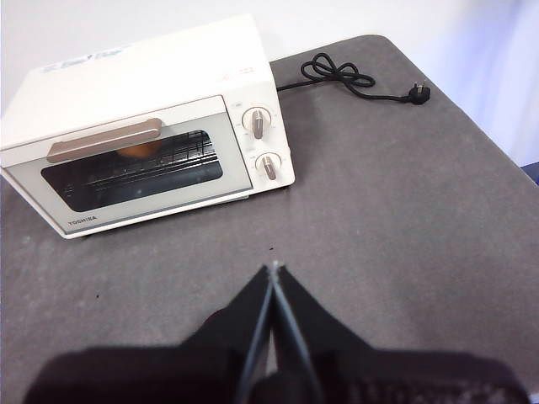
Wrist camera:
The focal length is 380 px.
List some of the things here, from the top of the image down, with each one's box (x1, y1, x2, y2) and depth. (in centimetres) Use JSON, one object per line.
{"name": "white toaster oven", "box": [0, 15, 295, 238], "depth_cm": 46.5}
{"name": "black power cord", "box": [277, 53, 430, 105], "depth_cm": 77.0}

